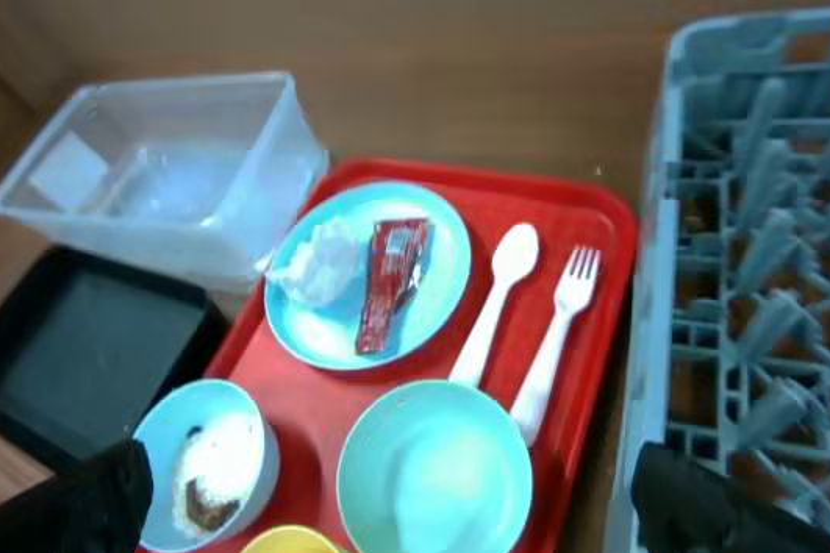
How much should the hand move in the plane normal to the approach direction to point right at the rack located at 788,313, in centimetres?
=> right by 21.0; down by 5.6
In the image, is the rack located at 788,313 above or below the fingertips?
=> above
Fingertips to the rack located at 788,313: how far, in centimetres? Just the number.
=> 27.3
